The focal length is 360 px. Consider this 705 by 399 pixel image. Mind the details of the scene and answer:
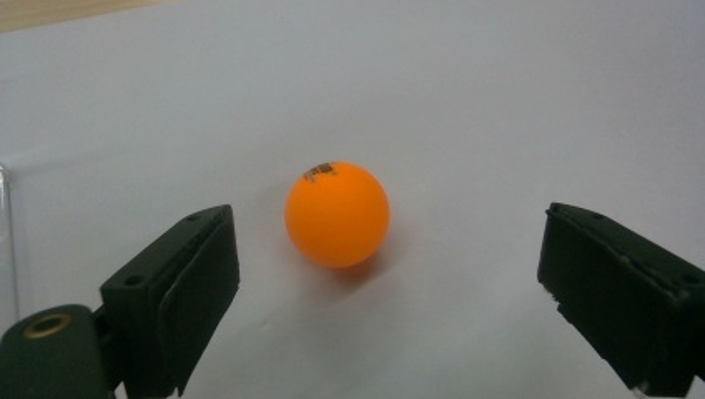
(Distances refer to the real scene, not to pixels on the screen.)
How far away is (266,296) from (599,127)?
0.208 meters

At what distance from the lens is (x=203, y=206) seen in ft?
0.525

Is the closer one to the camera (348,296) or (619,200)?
(348,296)

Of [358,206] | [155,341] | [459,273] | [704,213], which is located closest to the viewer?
[155,341]

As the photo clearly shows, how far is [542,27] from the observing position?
26.6 centimetres

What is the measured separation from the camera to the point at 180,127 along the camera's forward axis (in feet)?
0.604

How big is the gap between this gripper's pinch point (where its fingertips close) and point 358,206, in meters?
0.015

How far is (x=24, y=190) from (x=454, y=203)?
7.60 inches

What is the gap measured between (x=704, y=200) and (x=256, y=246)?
0.740ft

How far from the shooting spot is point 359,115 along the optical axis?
199 mm

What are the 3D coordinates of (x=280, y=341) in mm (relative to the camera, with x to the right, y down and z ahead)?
(-27, 52, 132)

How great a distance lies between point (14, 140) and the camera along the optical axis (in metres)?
0.171

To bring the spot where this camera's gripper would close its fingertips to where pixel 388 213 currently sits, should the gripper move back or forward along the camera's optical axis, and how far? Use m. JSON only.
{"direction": "forward", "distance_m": 0.021}

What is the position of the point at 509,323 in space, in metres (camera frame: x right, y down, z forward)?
(0.062, 0.049, 0.142)

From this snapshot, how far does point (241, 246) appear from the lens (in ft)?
0.496

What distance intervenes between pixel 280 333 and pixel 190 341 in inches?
2.56

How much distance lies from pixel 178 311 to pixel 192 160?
121mm

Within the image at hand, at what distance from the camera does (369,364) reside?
5.12 inches

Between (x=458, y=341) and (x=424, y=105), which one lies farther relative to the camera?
(x=424, y=105)

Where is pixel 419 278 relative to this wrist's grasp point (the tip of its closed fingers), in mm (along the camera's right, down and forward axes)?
(18, 25, 36)

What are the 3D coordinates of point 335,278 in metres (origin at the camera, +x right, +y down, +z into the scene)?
(-0.007, 0.032, 0.147)

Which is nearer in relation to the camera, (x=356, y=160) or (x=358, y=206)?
(x=358, y=206)

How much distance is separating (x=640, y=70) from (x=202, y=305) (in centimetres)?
30.6

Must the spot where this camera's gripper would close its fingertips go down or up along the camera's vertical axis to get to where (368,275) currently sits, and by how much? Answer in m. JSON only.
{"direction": "down", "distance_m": 0.024}

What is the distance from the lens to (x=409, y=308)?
0.143 m

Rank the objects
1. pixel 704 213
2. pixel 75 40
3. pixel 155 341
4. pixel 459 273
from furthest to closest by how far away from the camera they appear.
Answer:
1. pixel 75 40
2. pixel 704 213
3. pixel 459 273
4. pixel 155 341

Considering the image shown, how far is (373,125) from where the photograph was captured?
0.643ft
